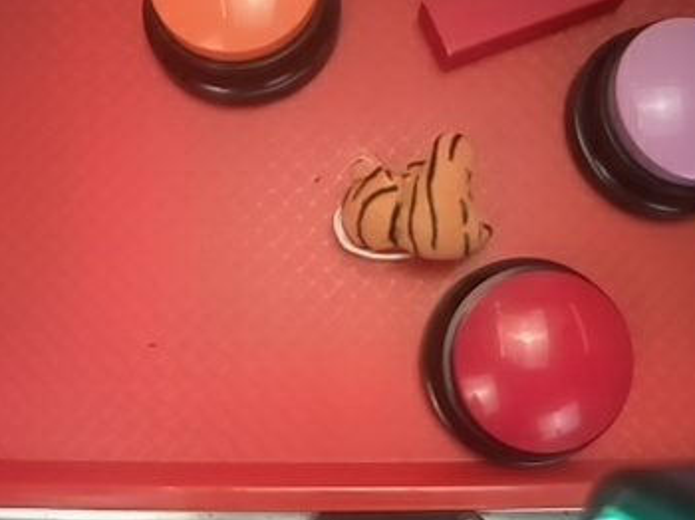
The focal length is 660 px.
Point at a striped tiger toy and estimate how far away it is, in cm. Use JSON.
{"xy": [414, 209], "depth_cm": 25.2}
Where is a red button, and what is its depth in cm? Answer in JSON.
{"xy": [539, 354], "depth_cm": 24.8}
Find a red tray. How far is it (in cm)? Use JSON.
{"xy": [118, 330], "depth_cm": 28.1}
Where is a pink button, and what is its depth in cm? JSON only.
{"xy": [690, 100], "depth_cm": 25.8}
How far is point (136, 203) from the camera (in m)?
0.285
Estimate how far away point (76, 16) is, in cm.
28.9
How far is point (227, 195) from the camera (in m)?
0.286
